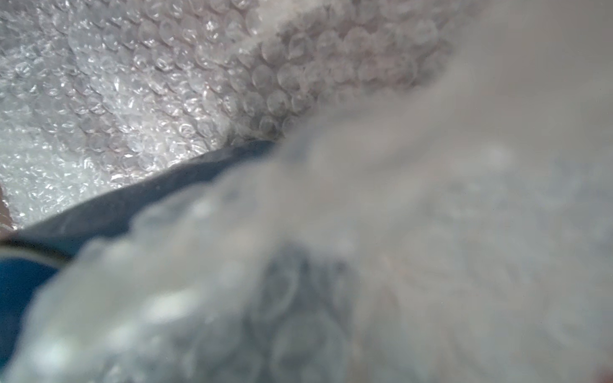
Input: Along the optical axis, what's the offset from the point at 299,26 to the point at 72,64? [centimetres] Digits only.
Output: 4.0
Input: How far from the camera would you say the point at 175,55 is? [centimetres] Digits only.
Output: 12.1
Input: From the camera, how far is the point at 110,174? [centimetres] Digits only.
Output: 16.2
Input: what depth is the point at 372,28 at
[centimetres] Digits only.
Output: 9.6
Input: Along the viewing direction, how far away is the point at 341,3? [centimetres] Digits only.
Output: 9.5
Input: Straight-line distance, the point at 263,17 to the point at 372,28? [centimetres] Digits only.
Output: 4.2
